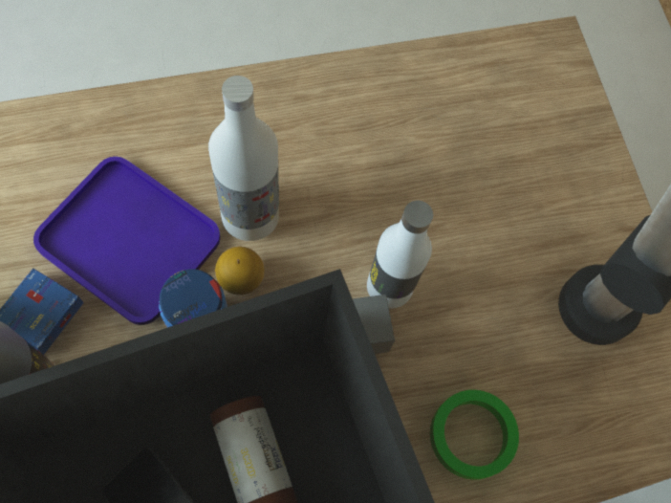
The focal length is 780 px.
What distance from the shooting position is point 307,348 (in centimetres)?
96.8

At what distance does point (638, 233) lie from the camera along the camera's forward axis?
82.6 cm

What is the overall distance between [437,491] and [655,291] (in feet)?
1.11

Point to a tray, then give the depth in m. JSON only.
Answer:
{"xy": [125, 237], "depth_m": 1.006}

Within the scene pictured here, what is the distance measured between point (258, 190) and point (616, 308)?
441 millimetres

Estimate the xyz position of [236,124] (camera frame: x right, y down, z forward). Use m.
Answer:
(-0.100, -0.127, 0.785)

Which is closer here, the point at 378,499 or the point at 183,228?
the point at 378,499

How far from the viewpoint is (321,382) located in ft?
3.13

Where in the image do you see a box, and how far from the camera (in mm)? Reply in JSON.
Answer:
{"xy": [39, 310], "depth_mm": 940}

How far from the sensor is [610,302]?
3.013 ft

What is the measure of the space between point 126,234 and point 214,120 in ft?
0.67

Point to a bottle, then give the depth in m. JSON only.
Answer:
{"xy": [245, 165], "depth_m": 0.833}

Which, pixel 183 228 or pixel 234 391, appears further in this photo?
pixel 183 228

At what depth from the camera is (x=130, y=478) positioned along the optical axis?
84.3 centimetres

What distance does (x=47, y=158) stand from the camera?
104.3 cm

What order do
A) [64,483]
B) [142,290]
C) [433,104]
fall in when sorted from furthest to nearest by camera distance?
1. [433,104]
2. [142,290]
3. [64,483]

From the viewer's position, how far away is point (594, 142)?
110.2cm

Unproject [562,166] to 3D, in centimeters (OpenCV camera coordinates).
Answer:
(31.5, -11.7, 108.5)

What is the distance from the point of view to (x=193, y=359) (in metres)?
0.83

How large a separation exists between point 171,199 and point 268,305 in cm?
33.0
